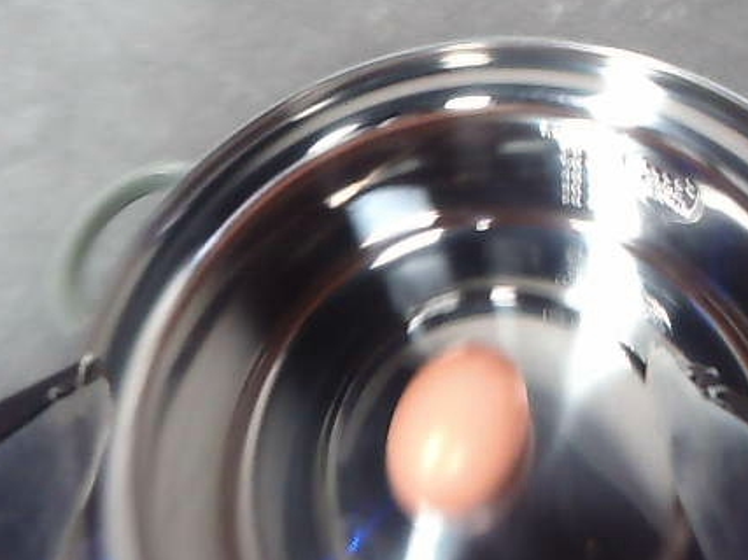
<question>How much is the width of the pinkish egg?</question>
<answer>0.046 m</answer>
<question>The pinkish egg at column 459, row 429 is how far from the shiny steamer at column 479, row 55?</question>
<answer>0.118 m</answer>
